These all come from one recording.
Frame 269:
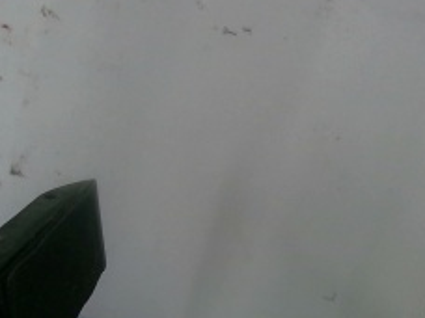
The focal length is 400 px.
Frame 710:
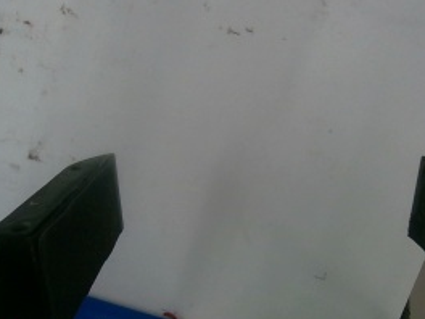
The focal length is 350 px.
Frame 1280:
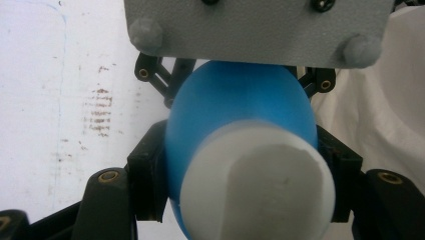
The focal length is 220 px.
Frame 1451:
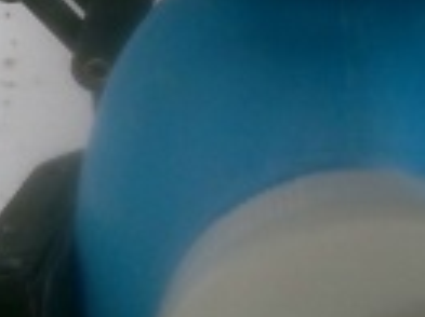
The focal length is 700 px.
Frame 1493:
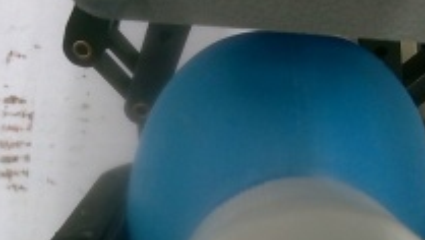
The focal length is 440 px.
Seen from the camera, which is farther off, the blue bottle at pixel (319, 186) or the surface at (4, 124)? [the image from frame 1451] The surface at (4, 124).
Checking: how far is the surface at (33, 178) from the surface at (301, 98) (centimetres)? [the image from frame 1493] 30.5 cm.
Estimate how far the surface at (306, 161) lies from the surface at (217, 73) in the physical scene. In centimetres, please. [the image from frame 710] 7.6 cm.
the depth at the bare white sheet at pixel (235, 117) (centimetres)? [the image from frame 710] 21.0 cm.
